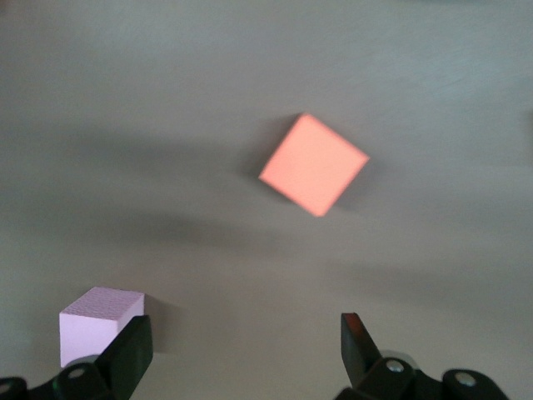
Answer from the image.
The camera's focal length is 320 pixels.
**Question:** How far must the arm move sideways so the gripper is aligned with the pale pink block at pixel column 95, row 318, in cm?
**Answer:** left: 15.4

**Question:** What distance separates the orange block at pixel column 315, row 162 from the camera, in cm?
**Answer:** 24.4

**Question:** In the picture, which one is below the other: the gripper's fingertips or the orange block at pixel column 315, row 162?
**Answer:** the gripper's fingertips

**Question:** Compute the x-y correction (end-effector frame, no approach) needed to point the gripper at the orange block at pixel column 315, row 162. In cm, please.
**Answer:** right: 4.7, then up: 7.9

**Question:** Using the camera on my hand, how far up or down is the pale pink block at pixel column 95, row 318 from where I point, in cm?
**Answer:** down: 6.9

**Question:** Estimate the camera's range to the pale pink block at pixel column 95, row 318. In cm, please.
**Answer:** 30.7

